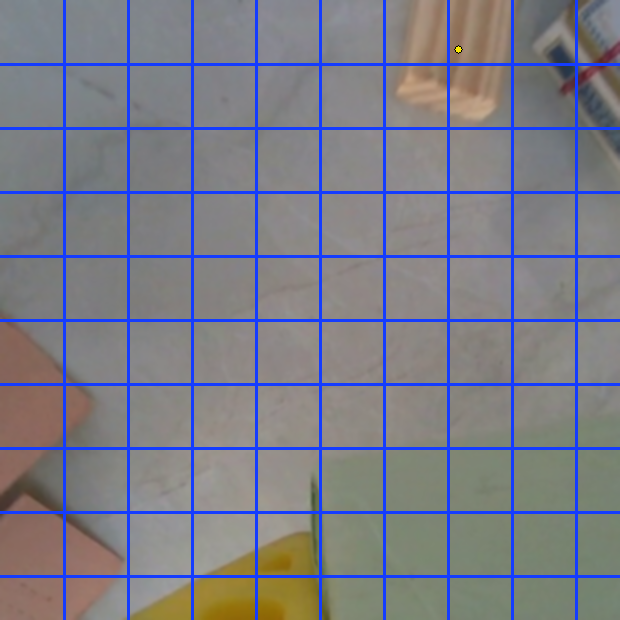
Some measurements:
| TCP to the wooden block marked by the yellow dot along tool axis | 12.4 centimetres |
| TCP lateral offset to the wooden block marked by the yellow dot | 3.5 centimetres to the right |
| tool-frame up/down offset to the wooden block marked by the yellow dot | 7.6 centimetres up |
